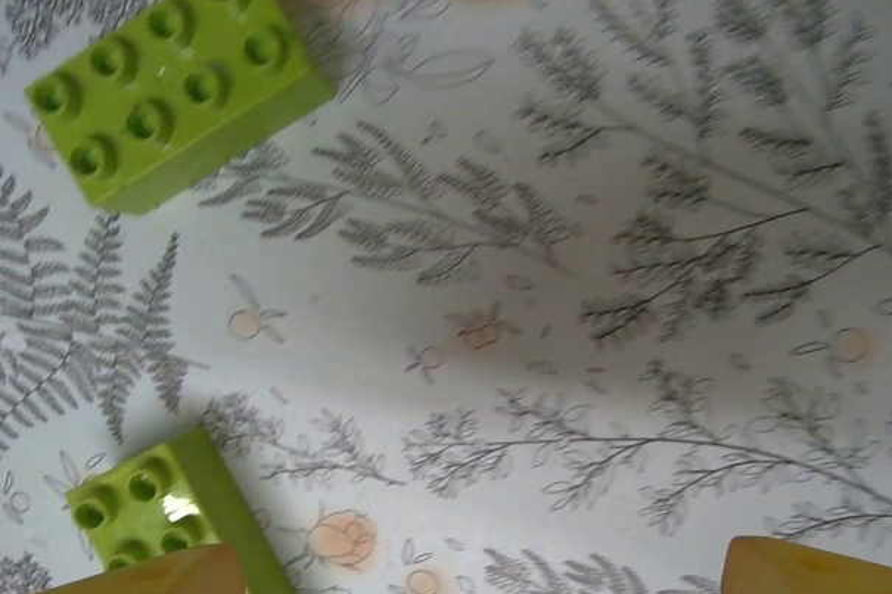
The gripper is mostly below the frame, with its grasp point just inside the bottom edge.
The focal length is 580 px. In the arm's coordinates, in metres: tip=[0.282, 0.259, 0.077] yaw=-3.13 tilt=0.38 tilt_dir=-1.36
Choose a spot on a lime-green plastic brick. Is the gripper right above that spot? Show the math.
Lime-green plastic brick: pixel (201, 77)
Where the gripper would land: (499, 466)
Gap right in the picture ~ -0.066 m
Gap up in the picture ~ 0.098 m
Picture right, in the arm's axes = (cos(yaw), sin(yaw)) = (cos(-3.13), sin(-3.13)) = (-1.000, -0.012)
Picture up, in the arm's axes = (-sin(yaw), cos(yaw)) = (0.012, -1.000)
Move = gap right * picture right + gap up * picture up = -0.066 * (-1.000, -0.012) + 0.098 * (0.012, -1.000) = (0.067, -0.097) m
Target = tip + move = (0.282, 0.259) + (0.067, -0.097) = (0.349, 0.162) m
Length of the move = sqrt(0.067**2 + (-0.097)**2) = 0.118 m
Lined up (within 0.02 m)? 0.118 >= 0.02, so no
